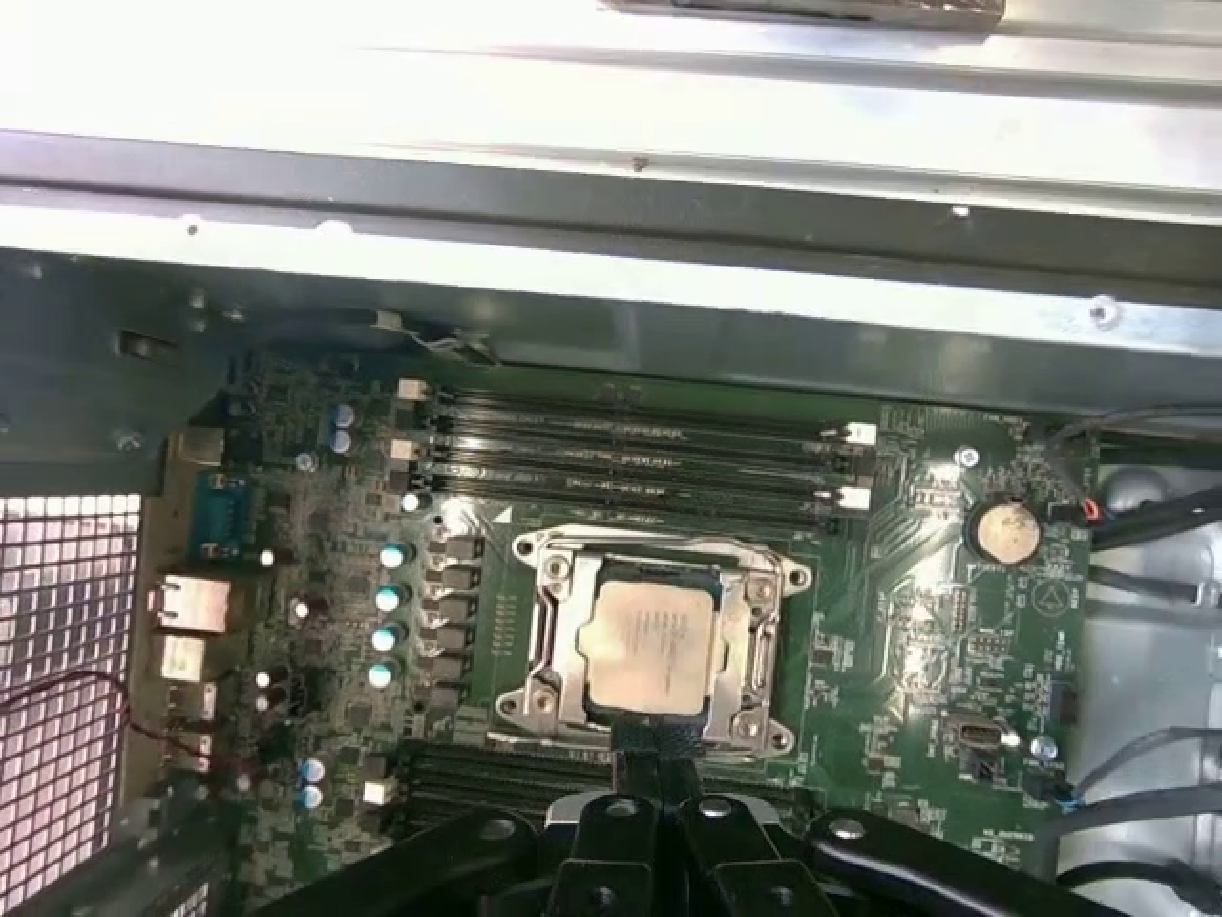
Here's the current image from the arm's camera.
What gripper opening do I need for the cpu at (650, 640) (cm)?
It measures about 4.6 cm.
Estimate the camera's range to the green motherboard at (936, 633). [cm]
Depth: 25.8 cm.
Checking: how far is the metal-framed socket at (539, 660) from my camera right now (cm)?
Around 26.2 cm.
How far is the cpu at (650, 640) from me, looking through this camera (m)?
Depth: 0.257 m.
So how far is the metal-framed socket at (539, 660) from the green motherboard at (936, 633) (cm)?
About 13.7 cm.
